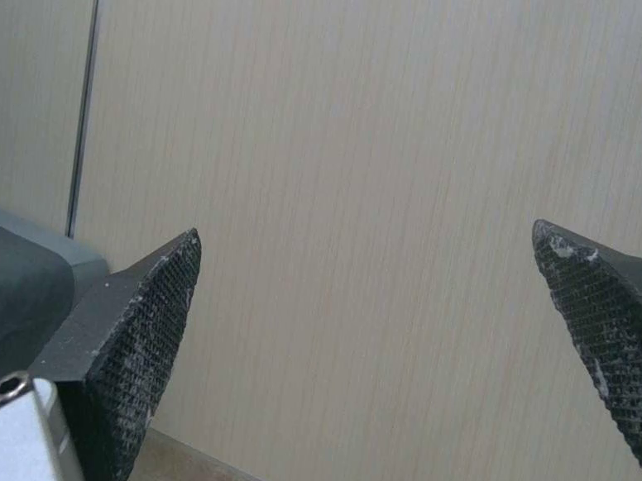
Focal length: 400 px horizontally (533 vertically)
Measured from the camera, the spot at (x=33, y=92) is 36.0 inches away.
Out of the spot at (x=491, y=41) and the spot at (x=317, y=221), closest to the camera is the spot at (x=491, y=41).
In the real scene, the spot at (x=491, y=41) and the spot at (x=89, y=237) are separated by 35.1 inches, point to point.
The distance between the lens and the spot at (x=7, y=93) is 36.7 inches.
